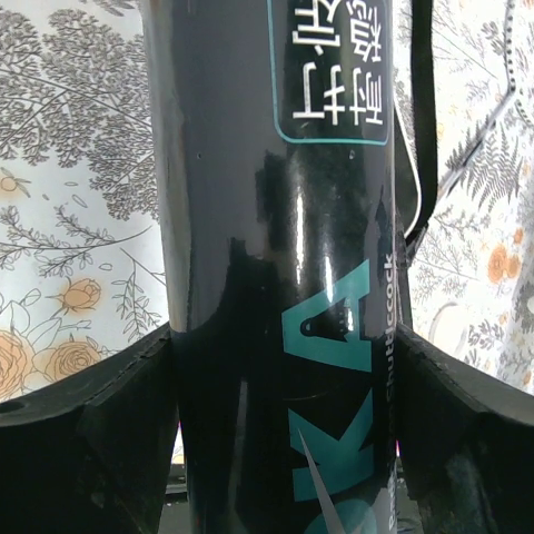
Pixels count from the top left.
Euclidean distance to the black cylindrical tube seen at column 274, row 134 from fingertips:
8 centimetres.
